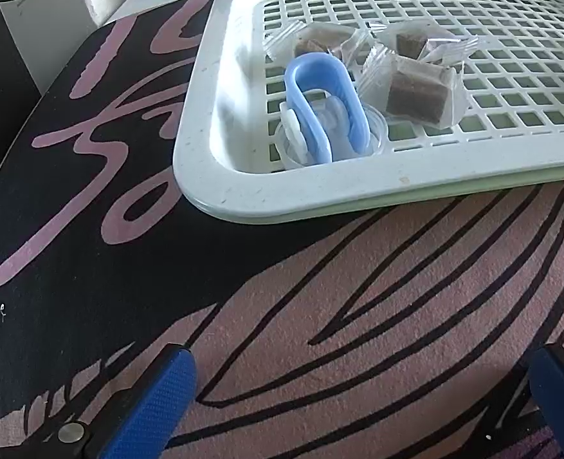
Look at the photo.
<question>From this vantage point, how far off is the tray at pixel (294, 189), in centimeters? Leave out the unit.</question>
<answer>10.7</answer>
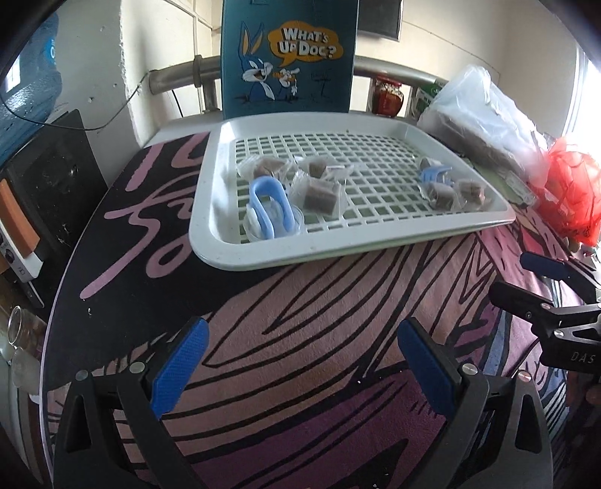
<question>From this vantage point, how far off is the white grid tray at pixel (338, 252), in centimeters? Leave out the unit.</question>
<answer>12.3</answer>
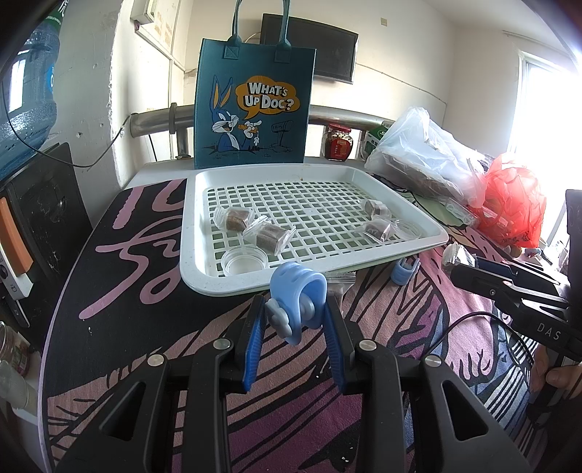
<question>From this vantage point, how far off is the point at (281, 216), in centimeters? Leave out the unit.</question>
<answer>27.9</answer>
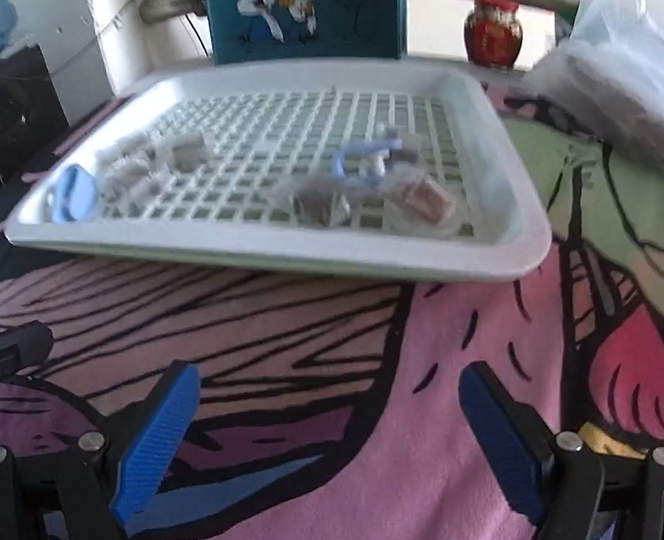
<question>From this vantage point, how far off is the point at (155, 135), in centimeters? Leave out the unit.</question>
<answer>28.3</answer>
